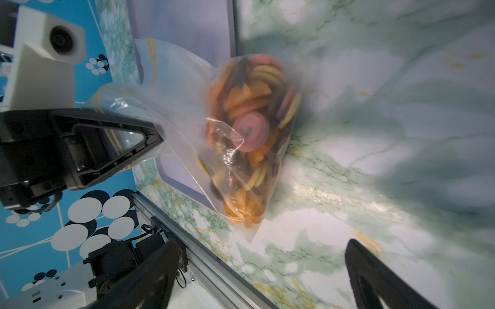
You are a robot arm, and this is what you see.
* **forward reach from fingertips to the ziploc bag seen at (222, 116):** 7.3 cm
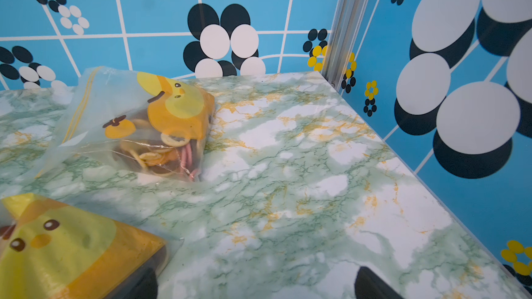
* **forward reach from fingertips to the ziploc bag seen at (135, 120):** 15.7 cm
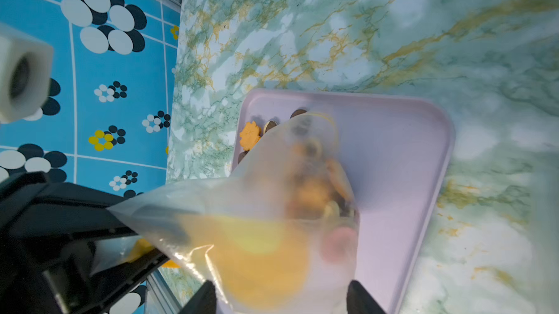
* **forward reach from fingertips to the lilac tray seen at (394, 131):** 13.0 cm
